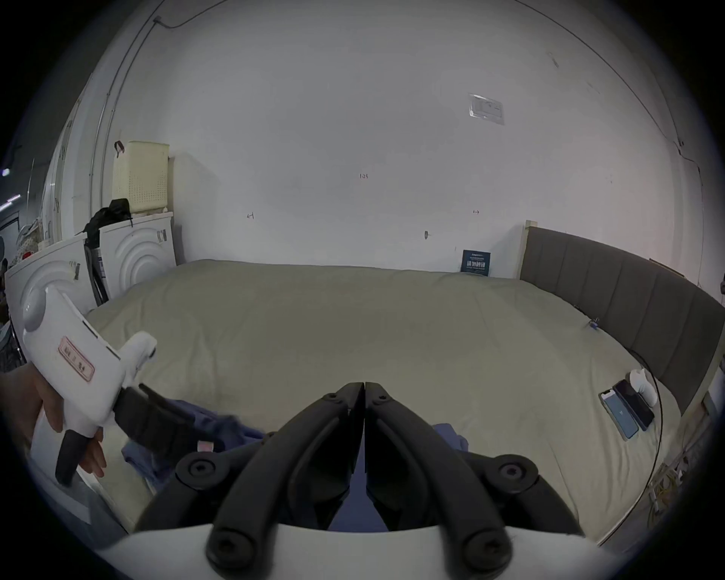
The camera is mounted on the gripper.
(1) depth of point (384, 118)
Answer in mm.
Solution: About 847 mm
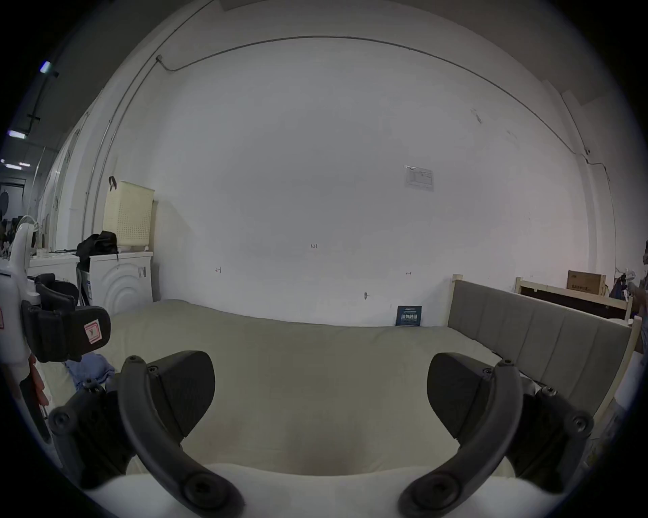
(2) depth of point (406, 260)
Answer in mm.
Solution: About 1120 mm
